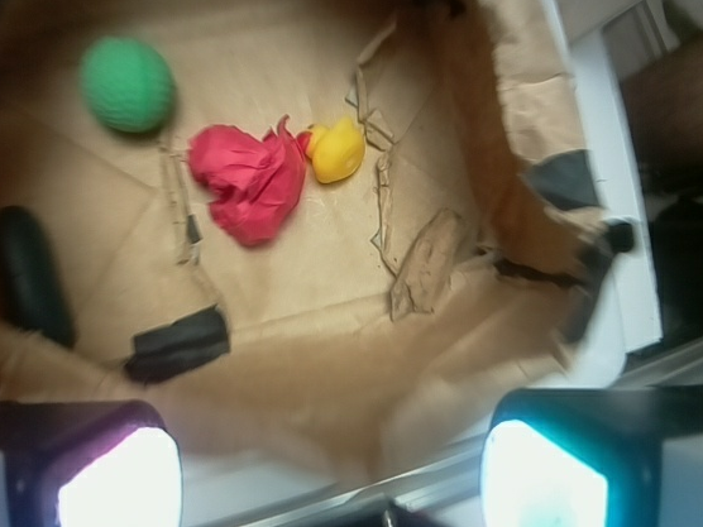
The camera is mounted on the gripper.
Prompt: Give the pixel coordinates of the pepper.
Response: I can't see the pepper here.

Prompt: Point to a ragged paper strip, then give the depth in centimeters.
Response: (378,148), 23.8 cm

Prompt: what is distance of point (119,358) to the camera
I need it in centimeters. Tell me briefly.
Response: Point (119,358) sits about 19.7 cm away.

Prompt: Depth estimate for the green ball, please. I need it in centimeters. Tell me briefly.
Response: It's about 18.1 cm away.

